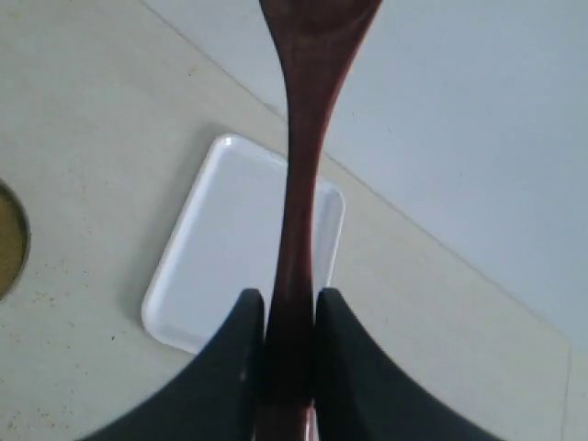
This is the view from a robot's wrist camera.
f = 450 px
How far is point column 286, row 232 from me, looking through this camera? (in meters) Return JSON. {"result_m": 0.104}
How far does the camera sit from point column 331, row 81? (in meters) Return JSON. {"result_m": 0.110}
Depth-wise, how much farther is point column 507, row 375 than point column 446, row 128? (in meters) Return JSON. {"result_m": 0.121}
